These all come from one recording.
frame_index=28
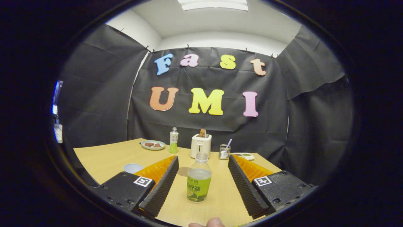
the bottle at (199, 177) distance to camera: 187 mm
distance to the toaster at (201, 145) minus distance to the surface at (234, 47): -393 mm
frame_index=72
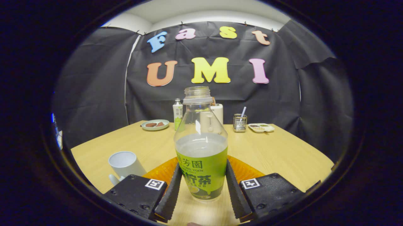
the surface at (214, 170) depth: 96 mm
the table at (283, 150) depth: 273 mm
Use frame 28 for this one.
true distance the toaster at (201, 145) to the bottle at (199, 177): 410 mm
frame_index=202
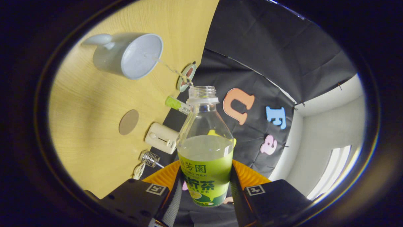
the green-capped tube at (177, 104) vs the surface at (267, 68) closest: the green-capped tube at (177, 104)
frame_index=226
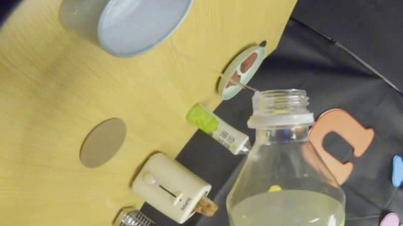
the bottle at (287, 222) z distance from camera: 74 mm
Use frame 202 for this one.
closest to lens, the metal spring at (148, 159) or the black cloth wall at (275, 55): the metal spring
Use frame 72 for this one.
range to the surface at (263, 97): 716 mm
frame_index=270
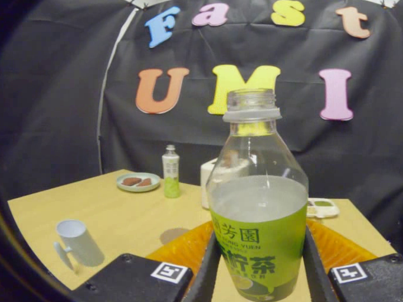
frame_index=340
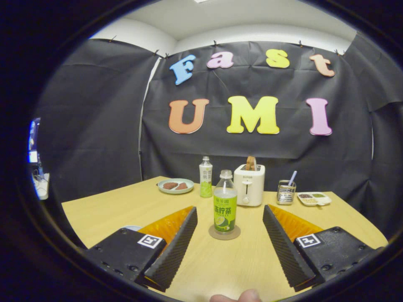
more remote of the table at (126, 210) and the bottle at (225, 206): the table
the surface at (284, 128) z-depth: 659 mm
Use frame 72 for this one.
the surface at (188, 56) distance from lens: 747 mm
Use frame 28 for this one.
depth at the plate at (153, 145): 691 mm
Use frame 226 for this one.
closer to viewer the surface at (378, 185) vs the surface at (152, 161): the surface at (152, 161)
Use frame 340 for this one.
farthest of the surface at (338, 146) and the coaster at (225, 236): the surface at (338, 146)
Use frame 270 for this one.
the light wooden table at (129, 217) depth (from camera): 488 mm
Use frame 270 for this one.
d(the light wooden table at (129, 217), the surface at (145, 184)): 261 mm
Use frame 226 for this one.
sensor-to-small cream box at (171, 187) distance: 471 mm
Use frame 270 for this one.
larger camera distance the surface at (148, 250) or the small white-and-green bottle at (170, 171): the small white-and-green bottle at (170, 171)
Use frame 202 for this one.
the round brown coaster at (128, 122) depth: 296 mm
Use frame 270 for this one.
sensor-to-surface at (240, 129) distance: 93 mm
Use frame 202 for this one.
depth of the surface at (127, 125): 289 mm
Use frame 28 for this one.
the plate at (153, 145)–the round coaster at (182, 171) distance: 420 mm
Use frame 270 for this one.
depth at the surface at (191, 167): 912 mm
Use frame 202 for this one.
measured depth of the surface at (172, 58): 376 mm
